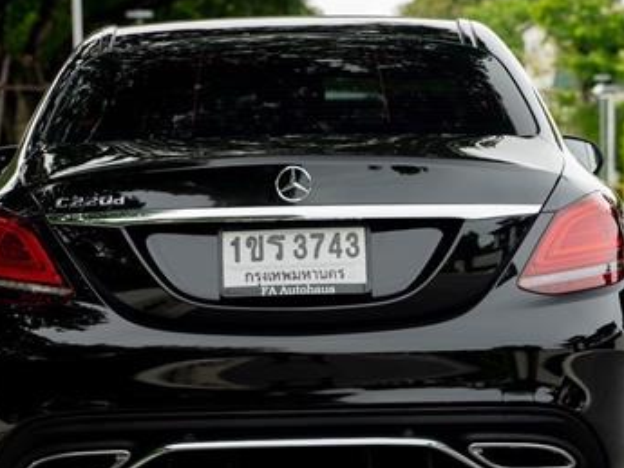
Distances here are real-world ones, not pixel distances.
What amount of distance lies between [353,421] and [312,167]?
0.64 metres

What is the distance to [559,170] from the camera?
4835mm

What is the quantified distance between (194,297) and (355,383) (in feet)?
1.48

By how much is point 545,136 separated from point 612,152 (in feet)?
227

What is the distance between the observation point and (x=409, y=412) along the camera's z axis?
180 inches

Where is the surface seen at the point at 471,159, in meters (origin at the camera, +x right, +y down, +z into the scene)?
(0.40, -0.19, 4.76)

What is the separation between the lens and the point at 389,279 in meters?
4.62

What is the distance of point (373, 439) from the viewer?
4563mm

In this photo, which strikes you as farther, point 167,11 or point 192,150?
point 167,11

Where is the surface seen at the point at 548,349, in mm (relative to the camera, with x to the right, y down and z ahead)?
(586, 286, 4643)

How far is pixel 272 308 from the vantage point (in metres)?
4.60

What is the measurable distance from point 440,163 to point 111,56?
1337mm

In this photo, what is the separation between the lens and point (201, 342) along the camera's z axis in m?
4.56

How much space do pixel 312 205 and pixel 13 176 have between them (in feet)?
2.86

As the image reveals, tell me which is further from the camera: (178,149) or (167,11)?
(167,11)

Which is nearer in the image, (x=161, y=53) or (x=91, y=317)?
(x=91, y=317)

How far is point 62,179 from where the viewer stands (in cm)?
477

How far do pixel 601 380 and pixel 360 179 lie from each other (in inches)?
31.2

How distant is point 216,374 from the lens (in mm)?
4547

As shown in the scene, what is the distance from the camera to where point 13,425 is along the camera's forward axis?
4.64 meters

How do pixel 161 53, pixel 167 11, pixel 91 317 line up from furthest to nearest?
pixel 167 11
pixel 161 53
pixel 91 317

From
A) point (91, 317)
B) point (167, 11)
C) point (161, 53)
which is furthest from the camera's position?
point (167, 11)

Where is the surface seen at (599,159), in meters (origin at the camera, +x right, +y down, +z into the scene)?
(0.93, -0.24, 6.05)
